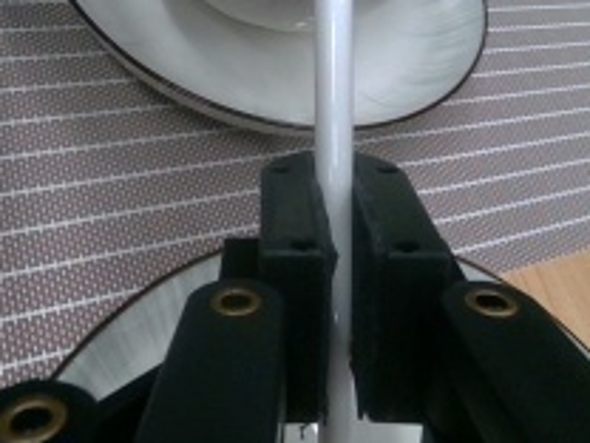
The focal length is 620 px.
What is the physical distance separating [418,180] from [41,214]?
138 mm

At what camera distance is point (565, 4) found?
33.4 cm

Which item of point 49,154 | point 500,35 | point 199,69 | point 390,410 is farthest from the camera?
point 500,35

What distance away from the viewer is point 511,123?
0.904ft

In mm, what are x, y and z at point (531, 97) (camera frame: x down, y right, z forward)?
(-57, 110, 287)

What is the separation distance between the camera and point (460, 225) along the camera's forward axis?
0.784ft

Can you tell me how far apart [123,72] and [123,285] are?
3.14 inches

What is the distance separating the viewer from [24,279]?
17.4 cm

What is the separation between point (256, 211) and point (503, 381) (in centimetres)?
16.2

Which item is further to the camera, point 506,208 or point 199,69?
point 506,208

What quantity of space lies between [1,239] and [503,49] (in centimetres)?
23.9

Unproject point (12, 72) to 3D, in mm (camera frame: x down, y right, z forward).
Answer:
(-50, -95, 200)

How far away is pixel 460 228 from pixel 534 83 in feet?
0.331

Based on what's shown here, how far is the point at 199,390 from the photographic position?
0.172ft

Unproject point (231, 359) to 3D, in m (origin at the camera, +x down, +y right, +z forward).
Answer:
(0.012, -0.006, 0.056)

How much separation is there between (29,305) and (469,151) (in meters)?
0.178

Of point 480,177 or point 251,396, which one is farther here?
point 480,177

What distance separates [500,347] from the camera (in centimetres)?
5.7

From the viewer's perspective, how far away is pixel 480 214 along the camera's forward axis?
9.64 inches

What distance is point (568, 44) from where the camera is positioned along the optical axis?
1.044ft

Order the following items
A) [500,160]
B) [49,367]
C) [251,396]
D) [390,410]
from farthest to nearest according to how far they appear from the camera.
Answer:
[500,160] > [49,367] > [390,410] > [251,396]

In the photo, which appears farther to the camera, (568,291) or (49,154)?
(568,291)

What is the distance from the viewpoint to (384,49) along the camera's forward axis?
25.3cm
